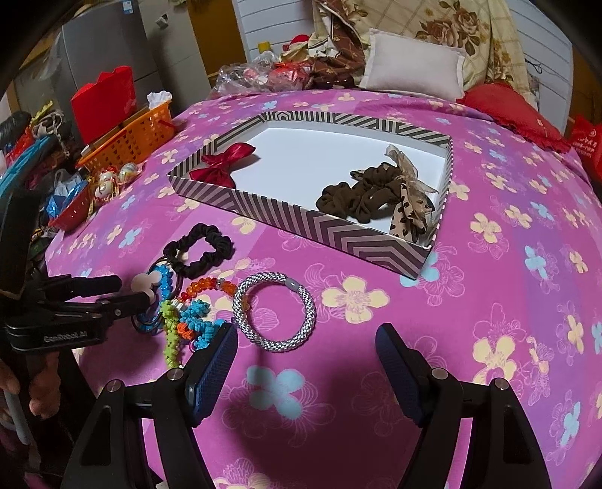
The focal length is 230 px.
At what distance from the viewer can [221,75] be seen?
642 mm

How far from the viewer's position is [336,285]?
16.9cm

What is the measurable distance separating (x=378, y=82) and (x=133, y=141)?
0.836 m

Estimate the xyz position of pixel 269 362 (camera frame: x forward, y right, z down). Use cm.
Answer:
(14.2, -2.2, 6.2)

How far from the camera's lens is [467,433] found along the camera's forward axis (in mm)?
88

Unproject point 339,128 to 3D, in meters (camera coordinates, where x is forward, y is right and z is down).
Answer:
(0.314, 0.058, -0.217)

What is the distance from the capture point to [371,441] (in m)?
0.102

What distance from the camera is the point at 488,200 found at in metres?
0.200

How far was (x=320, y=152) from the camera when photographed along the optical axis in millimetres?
290

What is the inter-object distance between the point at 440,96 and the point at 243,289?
90.6 cm

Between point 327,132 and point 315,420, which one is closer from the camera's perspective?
point 315,420

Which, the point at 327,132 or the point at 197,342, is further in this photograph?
the point at 327,132

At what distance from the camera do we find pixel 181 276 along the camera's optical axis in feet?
0.642

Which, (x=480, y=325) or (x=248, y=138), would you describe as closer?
(x=480, y=325)

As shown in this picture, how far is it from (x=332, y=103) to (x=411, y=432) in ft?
2.015

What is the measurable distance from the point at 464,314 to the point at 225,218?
240mm

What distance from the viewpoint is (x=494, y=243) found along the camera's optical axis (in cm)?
16.6

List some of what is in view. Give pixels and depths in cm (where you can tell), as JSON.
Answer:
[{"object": "striped tray", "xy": [301, 222], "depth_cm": 18.1}, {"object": "braided bands", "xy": [188, 324]}, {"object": "red bow", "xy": [222, 162], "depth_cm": 28.0}, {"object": "orange basket", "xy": [128, 139], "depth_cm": 39.8}, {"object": "bangle", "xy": [274, 312]}]
